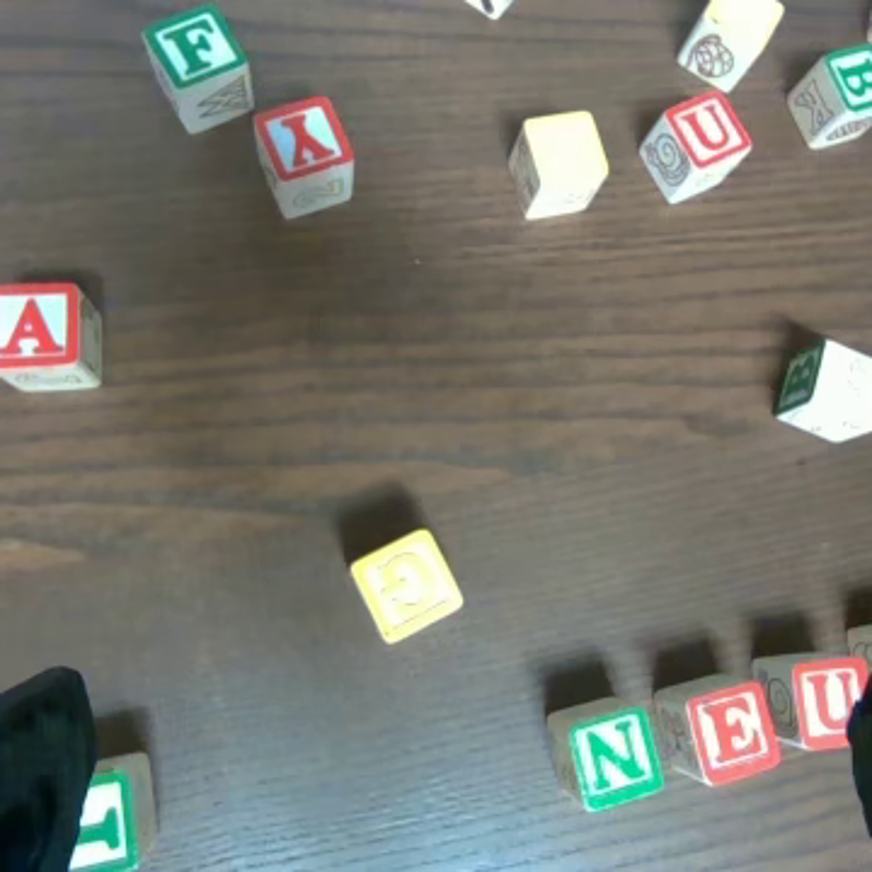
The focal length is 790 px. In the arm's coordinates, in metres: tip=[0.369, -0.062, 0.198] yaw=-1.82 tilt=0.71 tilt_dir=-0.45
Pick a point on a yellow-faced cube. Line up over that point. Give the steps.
Yellow-faced cube: pixel (408, 589)
Going straight down, the gripper lands at: (362, 656)
Error right in the picture ≈ 0.013 m
Error up in the picture ≈ 0.024 m
Picture right, in the arm's axes = (cos(yaw), sin(yaw)) = (cos(-1.82), sin(-1.82)) = (-0.247, -0.969)
Picture up, in the arm's axes = (-sin(yaw), cos(yaw)) = (0.969, -0.247)
Move = error right × picture right + error up × picture up = 0.013 × (-0.247, -0.969) + 0.024 × (0.969, -0.247) = (0.020, -0.019) m
Goal = tip + move = (0.369, -0.062) + (0.020, -0.019) = (0.389, -0.081) m
Length of the move = √(0.020² + (-0.019)²) = 0.028 m
Lined up already (within 0.02 m)? 0.028 ≥ 0.02, so no
